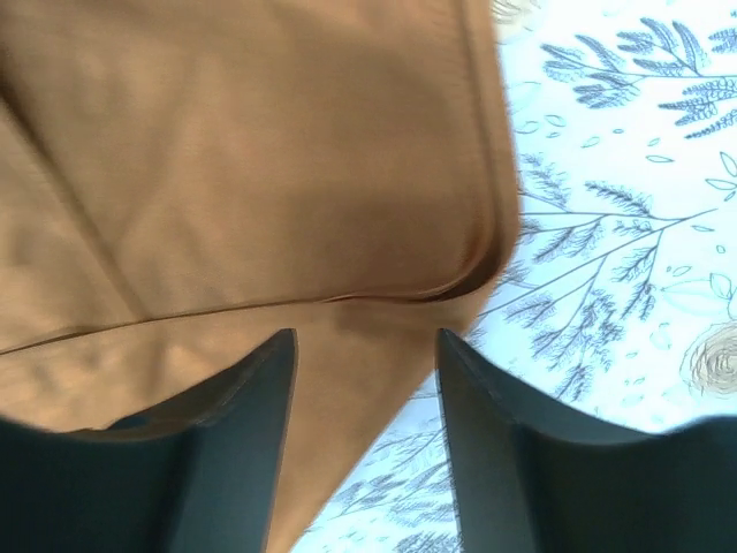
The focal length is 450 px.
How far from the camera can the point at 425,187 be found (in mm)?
157

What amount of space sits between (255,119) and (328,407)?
0.372 ft

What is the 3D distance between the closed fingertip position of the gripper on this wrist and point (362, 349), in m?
0.026

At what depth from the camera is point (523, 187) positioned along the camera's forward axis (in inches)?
6.17

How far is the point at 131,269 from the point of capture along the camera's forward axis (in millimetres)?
177

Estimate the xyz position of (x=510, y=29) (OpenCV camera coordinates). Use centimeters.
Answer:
(4.4, -7.9, 14.0)

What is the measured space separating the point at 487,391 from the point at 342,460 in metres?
0.119

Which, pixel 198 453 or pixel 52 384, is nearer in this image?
pixel 198 453

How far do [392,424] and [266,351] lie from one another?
9.5 centimetres

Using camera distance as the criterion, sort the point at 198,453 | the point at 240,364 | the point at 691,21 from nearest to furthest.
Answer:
1. the point at 198,453
2. the point at 240,364
3. the point at 691,21

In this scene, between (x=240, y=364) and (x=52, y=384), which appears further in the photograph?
(x=52, y=384)

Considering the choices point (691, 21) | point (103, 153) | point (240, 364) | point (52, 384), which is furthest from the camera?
point (52, 384)

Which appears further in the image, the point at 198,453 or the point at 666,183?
the point at 666,183

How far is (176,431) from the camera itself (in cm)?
6.6

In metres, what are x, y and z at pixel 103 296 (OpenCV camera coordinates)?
(-0.107, 0.006, 0.180)

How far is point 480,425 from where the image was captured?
3.48 inches

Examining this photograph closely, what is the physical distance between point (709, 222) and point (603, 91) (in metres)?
0.061

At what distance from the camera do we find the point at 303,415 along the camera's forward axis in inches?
7.43

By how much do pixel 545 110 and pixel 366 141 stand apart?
0.196 ft

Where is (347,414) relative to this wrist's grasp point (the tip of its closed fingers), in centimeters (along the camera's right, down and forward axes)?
(-0.7, 3.5, 3.5)

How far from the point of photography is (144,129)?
0.518ft

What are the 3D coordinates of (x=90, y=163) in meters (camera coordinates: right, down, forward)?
(-0.102, -0.043, 0.163)

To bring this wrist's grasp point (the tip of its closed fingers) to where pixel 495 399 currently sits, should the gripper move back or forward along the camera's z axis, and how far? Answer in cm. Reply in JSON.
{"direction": "back", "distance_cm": 6.2}

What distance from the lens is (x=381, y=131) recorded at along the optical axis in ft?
0.500

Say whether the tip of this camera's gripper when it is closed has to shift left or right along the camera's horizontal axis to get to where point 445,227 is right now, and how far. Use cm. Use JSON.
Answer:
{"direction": "right", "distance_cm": 2.8}

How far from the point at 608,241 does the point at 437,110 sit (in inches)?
3.04

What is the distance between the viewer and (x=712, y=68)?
0.140 metres
